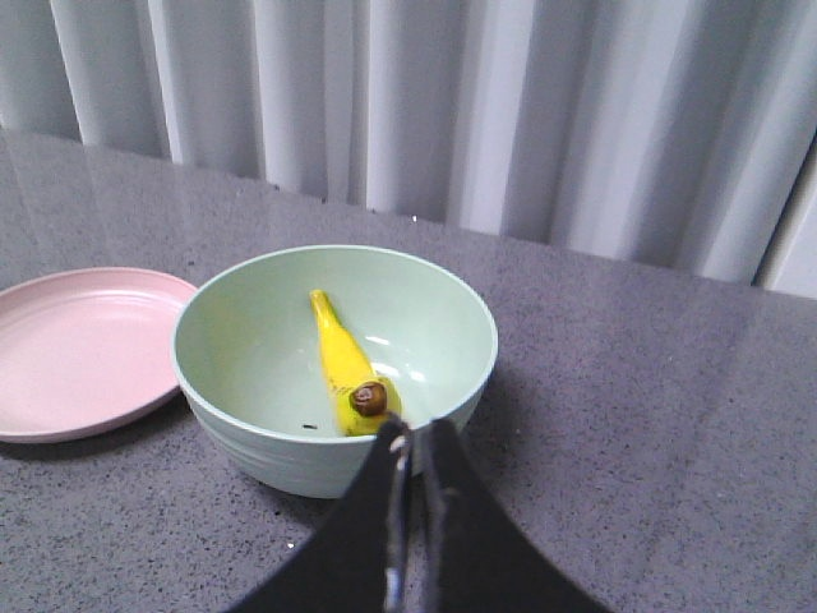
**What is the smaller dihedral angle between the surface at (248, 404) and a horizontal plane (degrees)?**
49

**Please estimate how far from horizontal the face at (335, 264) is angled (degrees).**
74

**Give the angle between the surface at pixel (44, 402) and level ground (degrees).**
3

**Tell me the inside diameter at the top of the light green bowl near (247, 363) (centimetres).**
18.6

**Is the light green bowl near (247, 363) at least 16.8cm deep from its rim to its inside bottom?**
No.

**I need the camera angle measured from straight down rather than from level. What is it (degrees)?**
56

